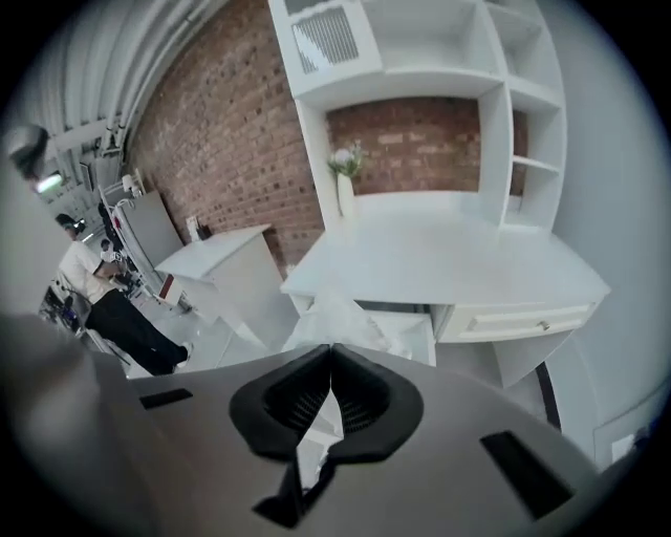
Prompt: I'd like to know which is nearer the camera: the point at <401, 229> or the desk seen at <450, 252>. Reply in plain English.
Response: The desk seen at <450, 252> is closer.

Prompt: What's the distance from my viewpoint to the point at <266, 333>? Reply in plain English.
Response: It's about 41.2in away.

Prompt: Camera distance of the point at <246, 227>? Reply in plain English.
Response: The depth is 45.4in.

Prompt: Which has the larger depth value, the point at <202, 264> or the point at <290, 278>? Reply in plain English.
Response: My answer is the point at <202, 264>.

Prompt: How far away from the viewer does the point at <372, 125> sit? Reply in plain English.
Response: That's 23.1in.

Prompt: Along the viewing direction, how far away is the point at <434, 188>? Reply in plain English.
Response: 26.6in, roughly.

